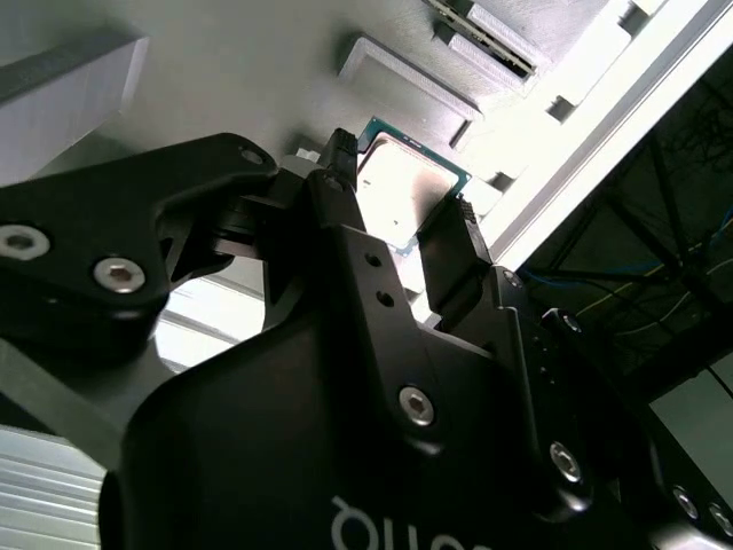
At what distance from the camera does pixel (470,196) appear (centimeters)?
Approximately 22.0 cm.
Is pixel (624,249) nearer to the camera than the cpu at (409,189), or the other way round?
The cpu at (409,189) is in front.
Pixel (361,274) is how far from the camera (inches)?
I'd estimate 3.4 in.
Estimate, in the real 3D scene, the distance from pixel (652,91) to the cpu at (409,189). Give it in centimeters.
Straight line: 12.3 cm.
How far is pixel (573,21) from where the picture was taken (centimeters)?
16.9 cm or so.
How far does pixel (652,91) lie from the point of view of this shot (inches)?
Maybe 7.5 in.
